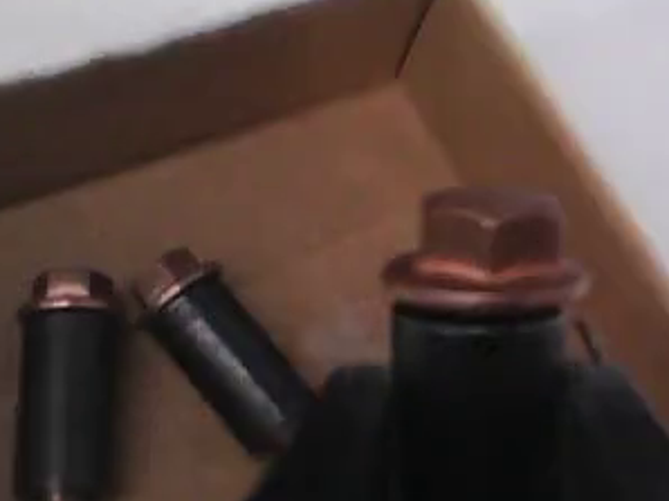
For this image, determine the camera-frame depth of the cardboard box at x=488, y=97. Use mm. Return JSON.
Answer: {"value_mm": 231}
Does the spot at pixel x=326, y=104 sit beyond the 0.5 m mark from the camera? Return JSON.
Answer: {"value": false}
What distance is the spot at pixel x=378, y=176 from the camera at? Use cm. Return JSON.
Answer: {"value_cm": 26.2}
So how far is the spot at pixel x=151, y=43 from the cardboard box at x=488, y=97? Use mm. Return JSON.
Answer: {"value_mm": 70}
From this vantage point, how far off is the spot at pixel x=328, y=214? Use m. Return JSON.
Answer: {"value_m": 0.256}
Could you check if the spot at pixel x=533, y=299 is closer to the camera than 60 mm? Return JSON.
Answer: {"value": false}
